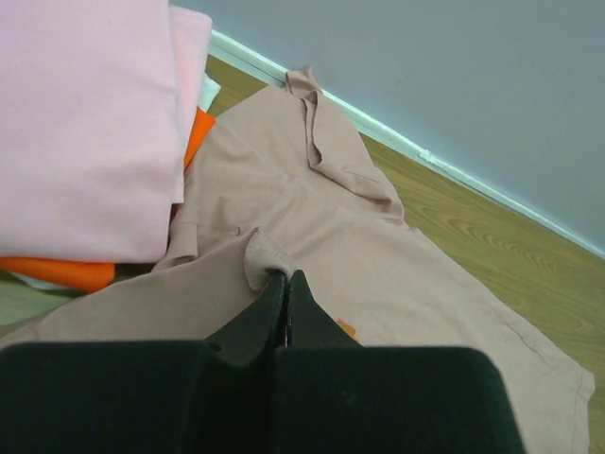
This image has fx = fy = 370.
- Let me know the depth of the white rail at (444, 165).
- approx. 50.2 cm
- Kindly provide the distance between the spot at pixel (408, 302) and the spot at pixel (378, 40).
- approx. 26.7 cm
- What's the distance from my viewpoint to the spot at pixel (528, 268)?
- approx. 52.8 cm
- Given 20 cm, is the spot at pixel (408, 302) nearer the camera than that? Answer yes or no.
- no
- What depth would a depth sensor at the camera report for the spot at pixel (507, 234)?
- approx. 52.5 cm
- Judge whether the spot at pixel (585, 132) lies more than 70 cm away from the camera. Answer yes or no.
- no
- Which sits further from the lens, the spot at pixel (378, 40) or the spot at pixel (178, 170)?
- the spot at pixel (378, 40)
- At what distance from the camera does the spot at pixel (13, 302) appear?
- approx. 23.1 cm
